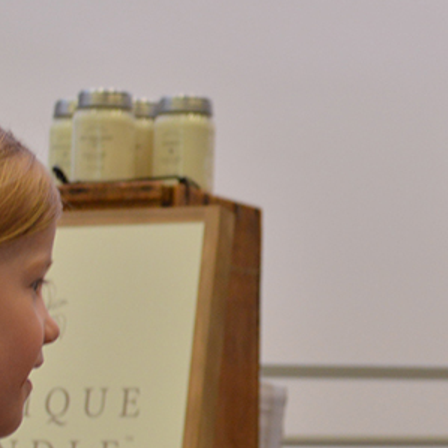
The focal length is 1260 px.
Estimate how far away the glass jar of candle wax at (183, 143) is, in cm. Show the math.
Opposite edges: (206, 97), (202, 188)
Real size ≈ 16.5 cm
Apparent size = √((206 - 202)² + (188 - 97)²) = 91 px
Depth = focal length × real size / apparent size = 1260 × 16.5 / 91 = 228.5 cm
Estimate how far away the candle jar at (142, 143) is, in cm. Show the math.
Opposite edges: (144, 99), (140, 178)
Real size ≈ 14.7 cm
Apparent size = √((144 - 140)² + (178 - 99)²) = 79 px
Depth = focal length × real size / apparent size = 1260 × 14.7 / 79 = 234.5 cm
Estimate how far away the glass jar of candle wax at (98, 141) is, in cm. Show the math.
Opposite edges: (102, 89), (102, 181)
Real size ≈ 16.4 cm
Apparent size = 181 - 89 = 92 px
Depth = focal length × real size / apparent size = 1260 × 16.4 / 92 = 224.6 cm
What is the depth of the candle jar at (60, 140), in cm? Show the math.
Opposite edges: (65, 99), (59, 181)
Real size ≈ 15.6 cm
Apparent size = √((65 - 59)² + (181 - 99)²) = 82 px
Depth = focal length × real size / apparent size = 1260 × 15.6 / 82 = 239.7 cm
